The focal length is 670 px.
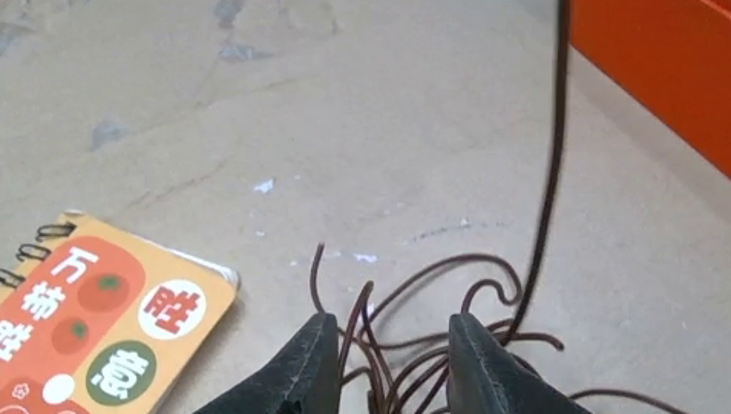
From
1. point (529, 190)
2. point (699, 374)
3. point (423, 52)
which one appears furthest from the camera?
point (423, 52)

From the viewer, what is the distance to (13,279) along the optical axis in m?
0.23

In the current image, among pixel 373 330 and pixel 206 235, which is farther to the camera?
pixel 206 235

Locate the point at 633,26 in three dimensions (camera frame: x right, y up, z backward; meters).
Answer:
(0.097, 0.065, -0.240)

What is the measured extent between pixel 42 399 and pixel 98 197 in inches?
3.63

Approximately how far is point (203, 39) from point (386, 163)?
127 millimetres

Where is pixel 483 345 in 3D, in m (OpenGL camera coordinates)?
(0.021, -0.025, -0.116)

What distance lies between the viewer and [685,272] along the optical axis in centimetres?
20.6

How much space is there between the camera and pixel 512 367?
10.6 cm

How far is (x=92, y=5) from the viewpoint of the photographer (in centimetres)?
36.2

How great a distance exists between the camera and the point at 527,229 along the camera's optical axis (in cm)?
22.6

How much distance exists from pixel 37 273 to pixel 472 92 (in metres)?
0.18

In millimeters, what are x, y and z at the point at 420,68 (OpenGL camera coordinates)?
(24, 59, -289)

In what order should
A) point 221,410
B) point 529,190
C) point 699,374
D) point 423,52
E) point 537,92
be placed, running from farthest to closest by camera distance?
1. point 423,52
2. point 537,92
3. point 529,190
4. point 699,374
5. point 221,410

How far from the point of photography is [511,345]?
20.0 centimetres

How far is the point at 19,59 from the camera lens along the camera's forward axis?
1.120 ft

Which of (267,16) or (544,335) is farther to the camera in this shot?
(267,16)

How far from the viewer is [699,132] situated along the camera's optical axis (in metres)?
0.23

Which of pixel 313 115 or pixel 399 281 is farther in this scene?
pixel 313 115

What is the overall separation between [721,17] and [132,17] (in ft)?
0.89

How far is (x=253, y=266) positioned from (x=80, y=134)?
117 mm

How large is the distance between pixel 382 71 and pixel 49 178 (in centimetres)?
14.6

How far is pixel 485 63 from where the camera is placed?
0.931 feet
